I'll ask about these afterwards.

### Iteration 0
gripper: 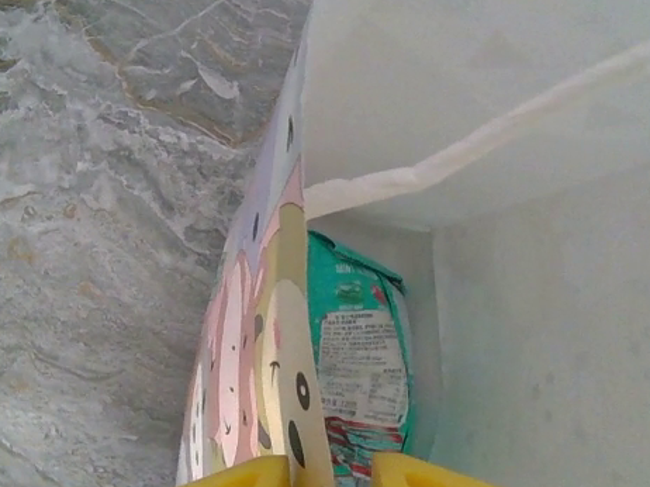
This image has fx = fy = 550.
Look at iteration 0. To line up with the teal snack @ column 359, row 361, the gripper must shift right.

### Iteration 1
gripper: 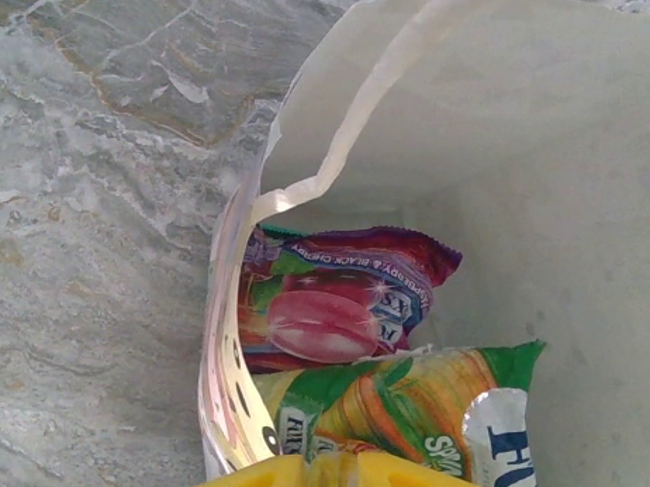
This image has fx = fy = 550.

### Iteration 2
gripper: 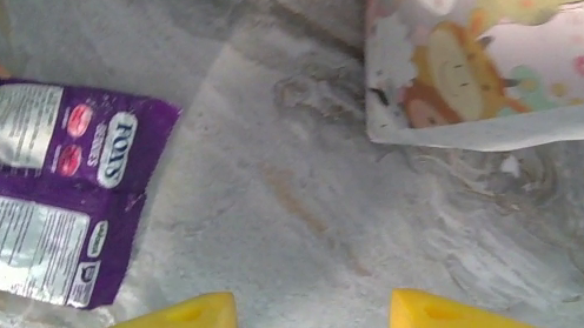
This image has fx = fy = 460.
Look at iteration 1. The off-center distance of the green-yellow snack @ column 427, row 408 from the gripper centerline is 1.5 inches to the right.
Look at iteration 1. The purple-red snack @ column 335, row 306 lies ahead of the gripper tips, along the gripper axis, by 5.9 inches.
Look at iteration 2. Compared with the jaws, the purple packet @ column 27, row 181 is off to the left.
